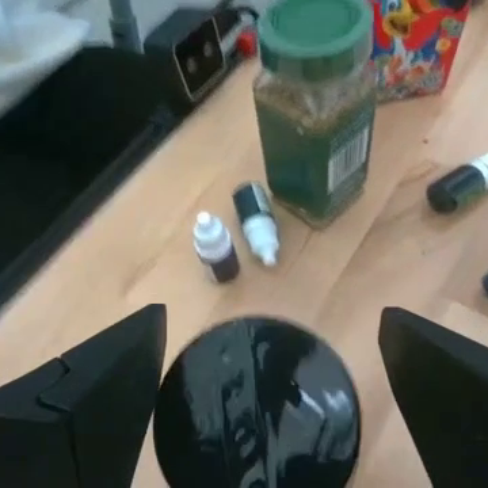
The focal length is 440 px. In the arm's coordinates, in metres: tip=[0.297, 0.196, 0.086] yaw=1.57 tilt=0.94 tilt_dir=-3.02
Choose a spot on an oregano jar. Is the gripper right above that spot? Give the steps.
Oregano jar: at (315, 110)
Going straight down, the gripper lands at: (301, 411)
Error right in the picture ≈ 0.016 m
Error up in the picture ≈ 0.098 m
Picture right, in the arm's axes = (cos(yaw), sin(yaw)) = (cos(1.57), sin(1.57)) = (0.001, 1.000)
Picture up, in the arm's axes = (-sin(yaw), cos(yaw)) = (-1.000, 0.001)
Move = error right × picture right + error up × picture up = 0.016 × (0.001, 1.000) + 0.098 × (-1.000, 0.001) = (-0.098, 0.016) m
New position = tip + move = (0.297, 0.196) + (-0.098, 0.016) = (0.199, 0.212) m
Distance to move = √((-0.098)² + 0.016²) = 0.099 m
Lined up (within 0.02 m)? 0.099 ≥ 0.02, so no
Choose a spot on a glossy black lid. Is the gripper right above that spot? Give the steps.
Glossy black lid: at (258, 399)
Going straight down, the gripper lands at: (301, 411)
Error right in the picture ≈ -0.005 m
Error up in the picture ≈ -0.020 m (measured parallel to the ground, though from here the point appears above the landing spot)
Picture right, in the arm's axes = (cos(yaw), sin(yaw)) = (cos(1.57), sin(1.57)) = (0.001, 1.000)
Picture up, in the arm's axes = (-sin(yaw), cos(yaw)) = (-1.000, 0.001)
Move = error right × picture right + error up × picture up = -0.005 × (0.001, 1.000) + (-0.020) × (-1.000, 0.001) = (0.020, -0.005) m
New position = tip + move = (0.297, 0.196) + (0.020, -0.005) = (0.317, 0.191) m
Distance to move = √(0.020² + (-0.005)²) = 0.021 m
Lined up (within 0.02 m)? 0.021 ≥ 0.02, so no
